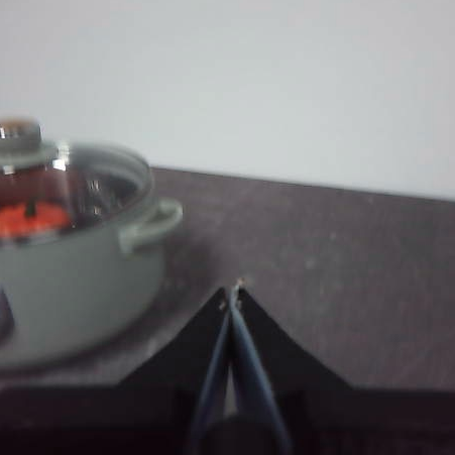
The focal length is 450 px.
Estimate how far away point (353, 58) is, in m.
0.715
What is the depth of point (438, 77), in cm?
68.7
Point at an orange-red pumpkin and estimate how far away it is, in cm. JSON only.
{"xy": [27, 220], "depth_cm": 43.3}
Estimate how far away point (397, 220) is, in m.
0.672
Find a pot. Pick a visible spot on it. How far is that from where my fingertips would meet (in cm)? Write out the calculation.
Where the fingertips would meet: at (230, 299), depth ≈ 13.4 cm
Pot: at (31, 282), depth ≈ 34.1 cm
Forward = object depth - fingertip depth = 34.1 - 13.4 = 20.7 cm
Right of the fingertips ≈ -14.9 cm
Down from the fingertips ≈ 2.8 cm
Straight-line distance = √(forward² + right² + down²) = √(20.7² + (-14.9)² + 2.8²) = 25.7 cm
